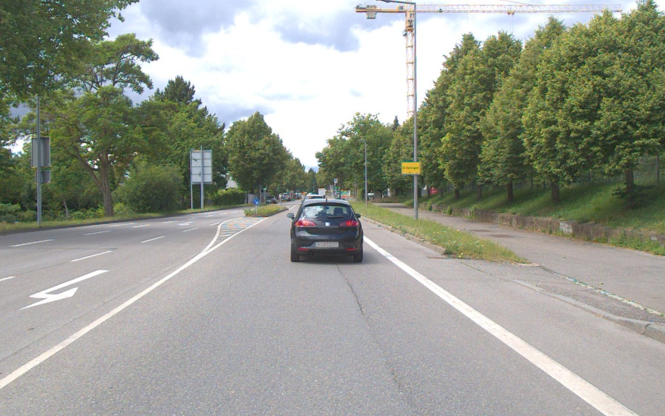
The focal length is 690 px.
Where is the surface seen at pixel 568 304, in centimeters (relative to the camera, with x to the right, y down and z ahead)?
(343, 133, 1011)

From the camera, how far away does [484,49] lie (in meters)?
46.1

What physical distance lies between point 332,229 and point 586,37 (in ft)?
55.2

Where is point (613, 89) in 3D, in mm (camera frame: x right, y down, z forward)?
(10383, -4181, 25547)

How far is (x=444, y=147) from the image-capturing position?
146 ft

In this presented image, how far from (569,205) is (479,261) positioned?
19094 millimetres

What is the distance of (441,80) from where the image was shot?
178 feet

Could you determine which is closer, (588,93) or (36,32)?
(36,32)

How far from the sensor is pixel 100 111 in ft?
132

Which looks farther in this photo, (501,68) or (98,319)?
(501,68)

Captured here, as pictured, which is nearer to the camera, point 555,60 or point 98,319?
point 98,319

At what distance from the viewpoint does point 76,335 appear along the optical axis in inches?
298

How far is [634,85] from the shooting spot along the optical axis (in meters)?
25.3

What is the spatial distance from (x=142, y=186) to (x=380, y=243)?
3354 centimetres

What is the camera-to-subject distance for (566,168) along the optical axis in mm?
26342

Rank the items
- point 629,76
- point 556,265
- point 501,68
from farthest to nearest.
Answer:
point 501,68 → point 629,76 → point 556,265

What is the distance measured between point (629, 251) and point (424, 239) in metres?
6.56

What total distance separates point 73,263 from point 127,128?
2661 centimetres

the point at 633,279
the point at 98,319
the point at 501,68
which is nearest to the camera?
the point at 98,319

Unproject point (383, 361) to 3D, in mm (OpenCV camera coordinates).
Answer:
(480, 1384, 6504)

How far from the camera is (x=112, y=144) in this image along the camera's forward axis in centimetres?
4089

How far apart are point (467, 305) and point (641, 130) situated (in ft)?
58.2

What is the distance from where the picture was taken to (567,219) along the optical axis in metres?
31.4
